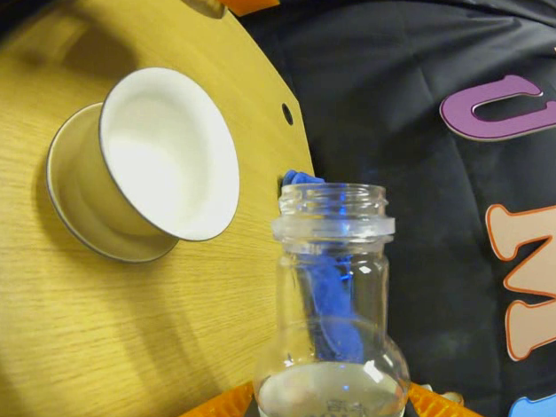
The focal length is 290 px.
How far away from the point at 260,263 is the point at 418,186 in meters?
0.426

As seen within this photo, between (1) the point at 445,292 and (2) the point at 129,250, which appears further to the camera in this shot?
(1) the point at 445,292

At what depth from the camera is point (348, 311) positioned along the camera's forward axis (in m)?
0.082

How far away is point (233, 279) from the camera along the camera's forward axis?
0.254m

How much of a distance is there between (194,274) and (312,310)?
0.480ft

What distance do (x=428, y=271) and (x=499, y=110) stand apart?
0.481 metres

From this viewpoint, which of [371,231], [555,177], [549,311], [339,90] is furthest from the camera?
[339,90]

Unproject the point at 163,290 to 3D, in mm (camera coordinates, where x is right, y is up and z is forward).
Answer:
(-78, -57, 171)

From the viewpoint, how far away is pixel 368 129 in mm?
654

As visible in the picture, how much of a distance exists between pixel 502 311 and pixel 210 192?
58.9cm

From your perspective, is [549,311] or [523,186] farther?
[523,186]

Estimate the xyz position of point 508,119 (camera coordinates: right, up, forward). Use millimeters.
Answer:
(492, 267, 457)

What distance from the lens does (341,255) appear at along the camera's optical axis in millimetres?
82

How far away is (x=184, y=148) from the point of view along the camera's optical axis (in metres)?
0.142

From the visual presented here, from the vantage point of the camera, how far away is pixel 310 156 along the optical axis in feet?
2.317

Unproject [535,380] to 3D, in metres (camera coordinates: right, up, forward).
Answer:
(0.537, -0.394, 0.299)

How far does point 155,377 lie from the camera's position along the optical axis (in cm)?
12.5

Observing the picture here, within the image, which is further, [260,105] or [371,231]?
[260,105]

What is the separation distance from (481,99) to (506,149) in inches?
6.77

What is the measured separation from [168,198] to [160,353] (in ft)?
0.340

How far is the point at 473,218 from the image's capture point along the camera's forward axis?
1.589 feet

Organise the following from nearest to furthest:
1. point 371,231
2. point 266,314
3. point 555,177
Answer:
point 371,231 → point 266,314 → point 555,177

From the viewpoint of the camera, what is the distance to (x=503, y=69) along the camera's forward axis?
551mm
